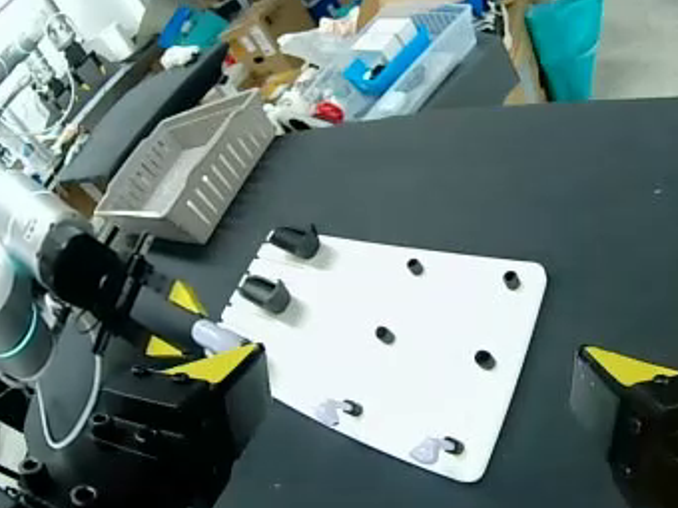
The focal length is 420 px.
Query: Quick sanity check: the spot at pixel [341, 254] more than 9.4 inches out from the camera?
Result: Yes
Query: closer to camera: the spot at pixel [343, 417] or the spot at pixel [154, 236]?
Result: The spot at pixel [343, 417]
Query: How much extra depth does the spot at pixel [328, 102] have over the spot at pixel [479, 507]? Roughly is fine.
Result: 22 inches
Query: camera to the spot at pixel [120, 120] distance pls
Roughly is fine.
Result: 66 inches
Query: How far into the scene is the spot at pixel [657, 36], counting from the camera? Roughly is fine.
Result: 50 inches
Query: How distant is the spot at pixel [479, 507] from the spot at pixel [328, 102]? Roughly is fine.
Result: 29 inches
Query: Distance, the spot at pixel [154, 236] to the spot at pixel [120, 120]? Roughly is fine.
Result: 53 inches
